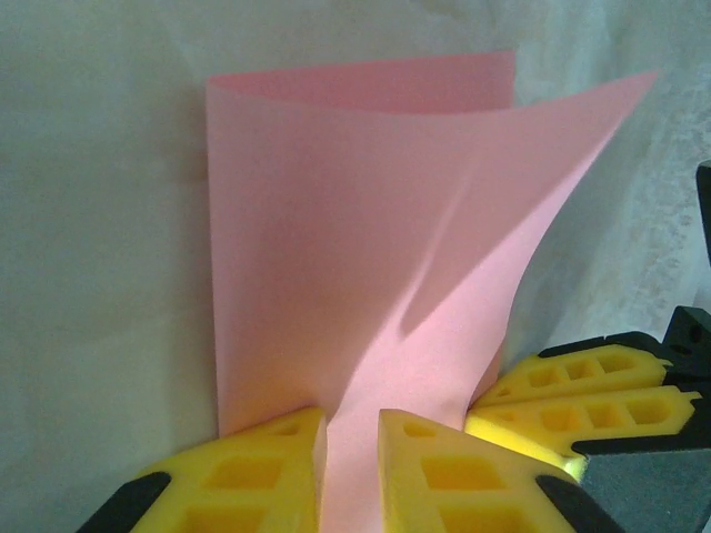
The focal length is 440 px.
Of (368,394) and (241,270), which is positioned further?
(368,394)

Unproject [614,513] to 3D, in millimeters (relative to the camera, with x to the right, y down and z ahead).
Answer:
(74, 68, 120)

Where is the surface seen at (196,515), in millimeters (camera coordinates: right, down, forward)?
(-20, 33, 58)

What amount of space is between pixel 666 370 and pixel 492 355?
0.172 feet

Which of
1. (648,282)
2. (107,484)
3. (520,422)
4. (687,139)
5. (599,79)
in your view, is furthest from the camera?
(648,282)

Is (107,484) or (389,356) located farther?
(389,356)

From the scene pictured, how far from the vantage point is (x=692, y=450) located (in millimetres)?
108

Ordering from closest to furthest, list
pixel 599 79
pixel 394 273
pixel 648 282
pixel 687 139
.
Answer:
1. pixel 394 273
2. pixel 599 79
3. pixel 687 139
4. pixel 648 282

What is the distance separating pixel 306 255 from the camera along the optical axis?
3.09 inches

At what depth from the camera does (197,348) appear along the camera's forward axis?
2.76 inches

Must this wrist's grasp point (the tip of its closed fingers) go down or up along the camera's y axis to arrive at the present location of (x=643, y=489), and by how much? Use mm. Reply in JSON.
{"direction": "down", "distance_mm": 24}

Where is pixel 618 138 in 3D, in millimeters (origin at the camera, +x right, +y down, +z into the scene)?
(116, -57, 186)

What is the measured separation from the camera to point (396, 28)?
0.272 ft

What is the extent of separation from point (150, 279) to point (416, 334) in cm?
6.7

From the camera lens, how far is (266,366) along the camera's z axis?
80 mm

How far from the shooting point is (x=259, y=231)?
2.79 inches

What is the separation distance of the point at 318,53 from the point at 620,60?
0.151 metres

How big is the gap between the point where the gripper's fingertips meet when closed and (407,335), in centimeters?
2.6

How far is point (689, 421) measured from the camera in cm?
11.5

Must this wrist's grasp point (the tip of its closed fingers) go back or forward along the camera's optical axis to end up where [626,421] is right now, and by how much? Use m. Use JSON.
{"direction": "forward", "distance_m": 0.028}

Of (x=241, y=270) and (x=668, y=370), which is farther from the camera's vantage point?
(x=668, y=370)

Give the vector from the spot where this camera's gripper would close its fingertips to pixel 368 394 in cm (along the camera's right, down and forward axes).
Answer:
(0.4, -0.5, 1.0)

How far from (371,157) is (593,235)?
156 millimetres

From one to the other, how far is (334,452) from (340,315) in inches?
1.42

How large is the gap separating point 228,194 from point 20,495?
4.9 centimetres

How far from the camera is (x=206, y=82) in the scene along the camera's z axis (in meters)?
0.061

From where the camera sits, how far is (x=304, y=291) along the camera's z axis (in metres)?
0.081
